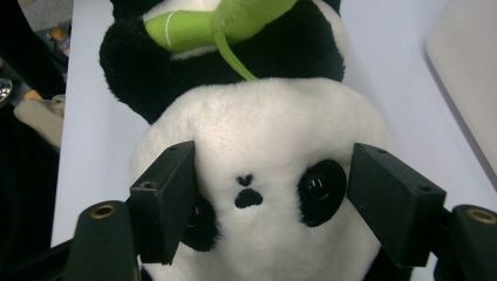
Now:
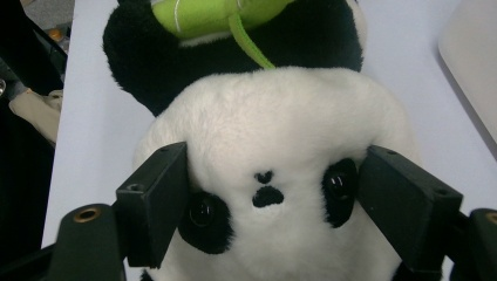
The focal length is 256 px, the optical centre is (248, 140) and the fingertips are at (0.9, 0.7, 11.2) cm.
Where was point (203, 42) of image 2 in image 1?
[193, 55]
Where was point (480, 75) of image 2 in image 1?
[462, 77]
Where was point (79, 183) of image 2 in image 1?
[83, 187]
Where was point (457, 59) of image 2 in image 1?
[443, 60]
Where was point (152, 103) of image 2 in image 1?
[147, 113]
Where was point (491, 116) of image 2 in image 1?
[473, 117]
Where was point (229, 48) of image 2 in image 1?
[217, 60]
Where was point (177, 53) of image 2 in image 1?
[169, 66]
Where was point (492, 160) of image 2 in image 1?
[475, 160]
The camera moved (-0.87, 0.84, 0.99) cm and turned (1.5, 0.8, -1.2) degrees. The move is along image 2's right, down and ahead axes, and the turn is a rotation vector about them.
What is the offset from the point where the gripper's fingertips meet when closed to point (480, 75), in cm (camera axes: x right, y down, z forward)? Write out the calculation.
Match in image 1: (462, 77)
Lens distortion: small
Without the rotation = (462, 77) rotated by (-1.5, -0.8, 1.2) degrees = (456, 89)
Disparity in x = 456 - 480 = -24 px
Pixels from centre = 456 - 248 = 208 px
Depth = (focal length × move right - pixels from centre × move ahead) / disparity = (256 × (-0.87) - 208 × 0.99) / (-24) = (-222.72 - 205.92) / (-24) = -428.64 / (-24) = 17.9 cm
Right of the camera ≈ 16.4 cm
Down from the camera ≈ -4.6 cm
Offset = (right, down, depth) - fingertips = (16.4, -4.6, 17.9) - (0.9, 0.7, 11.2) = (15.5, -5.3, 6.7) cm
Between the fingers? no
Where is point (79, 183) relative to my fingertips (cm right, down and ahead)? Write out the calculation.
Match in image 1: (83, 187)
Lens distortion: small
Without the rotation = (83, 187) rotated by (-1.5, -0.8, 1.2) degrees = (76, 191)
Disparity in y = 191 - 183 = 8 px, too small to triangulate
Estimated depth ≈ 19.1 cm
Right of the camera ≈ -12.8 cm
Down from the camera ≈ 3.2 cm
Offset = (right, down, depth) - fingertips = (-12.8, 3.2, 19.1) - (0.9, 0.7, 11.2) = (-13.7, 2.5, 7.9) cm
Between the fingers? no
